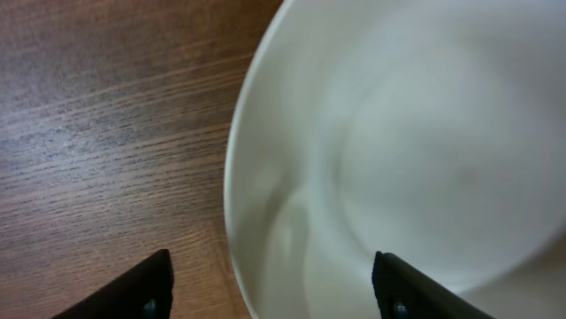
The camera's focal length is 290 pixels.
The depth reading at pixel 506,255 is 144 mm.
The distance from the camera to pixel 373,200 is 139 mm.
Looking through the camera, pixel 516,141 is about 133 mm away.
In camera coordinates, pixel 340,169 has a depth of 135 mm.
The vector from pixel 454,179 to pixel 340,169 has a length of 55 mm.
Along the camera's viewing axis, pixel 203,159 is 135 mm out.
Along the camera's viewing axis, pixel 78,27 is 124 mm out.
